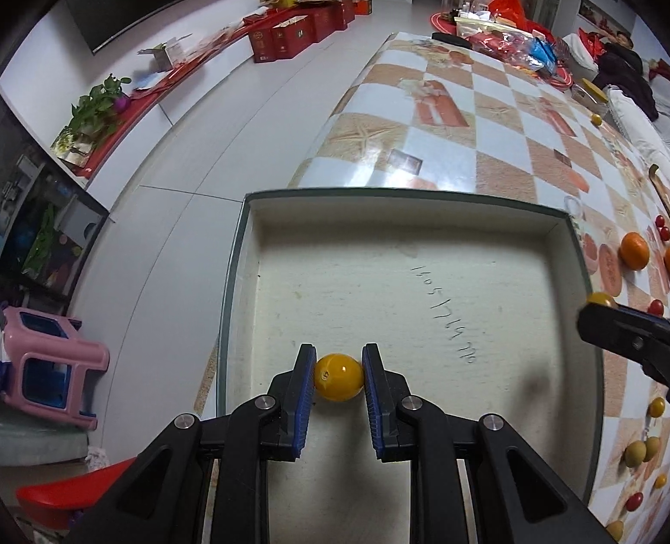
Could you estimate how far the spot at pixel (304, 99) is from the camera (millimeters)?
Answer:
I'd say 1135 millimeters.
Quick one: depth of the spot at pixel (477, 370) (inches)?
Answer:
Around 4.9 inches.
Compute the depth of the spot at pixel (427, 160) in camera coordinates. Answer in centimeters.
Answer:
19.0 centimeters from the camera.
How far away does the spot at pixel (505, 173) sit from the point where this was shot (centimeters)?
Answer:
Depth: 18.5 centimeters.
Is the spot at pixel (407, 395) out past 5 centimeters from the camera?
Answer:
yep
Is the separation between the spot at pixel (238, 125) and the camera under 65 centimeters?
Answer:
nope
